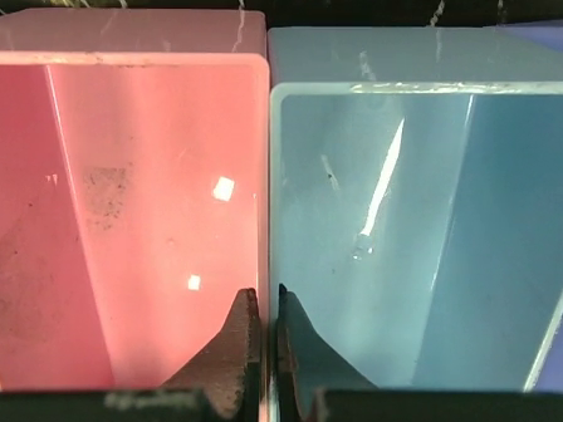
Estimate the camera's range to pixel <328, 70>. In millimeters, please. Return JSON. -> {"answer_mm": 111}
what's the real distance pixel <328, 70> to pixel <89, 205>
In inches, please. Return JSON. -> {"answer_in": 5.3}
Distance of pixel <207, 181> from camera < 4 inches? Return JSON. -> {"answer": false}
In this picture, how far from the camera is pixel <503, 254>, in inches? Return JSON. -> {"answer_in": 6.9}
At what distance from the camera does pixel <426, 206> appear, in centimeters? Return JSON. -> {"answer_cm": 21.5}
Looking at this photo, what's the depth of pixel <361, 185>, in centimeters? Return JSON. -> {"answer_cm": 21.0}
